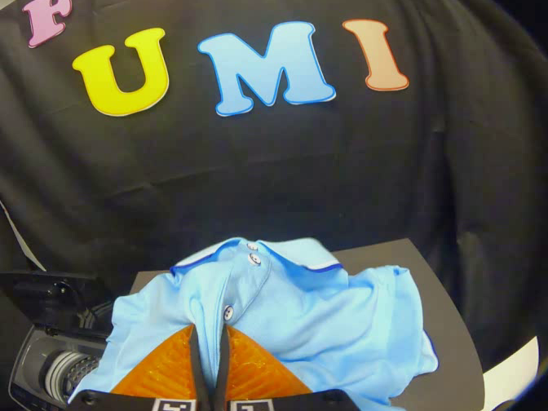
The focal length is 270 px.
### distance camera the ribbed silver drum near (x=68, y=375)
38.2 centimetres

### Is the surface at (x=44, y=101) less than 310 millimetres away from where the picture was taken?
No

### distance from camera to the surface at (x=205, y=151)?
77.9 centimetres

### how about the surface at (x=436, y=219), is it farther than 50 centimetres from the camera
Yes

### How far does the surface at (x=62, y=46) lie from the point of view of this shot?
51.4 centimetres

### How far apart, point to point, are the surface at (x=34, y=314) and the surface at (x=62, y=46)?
94.6 centimetres

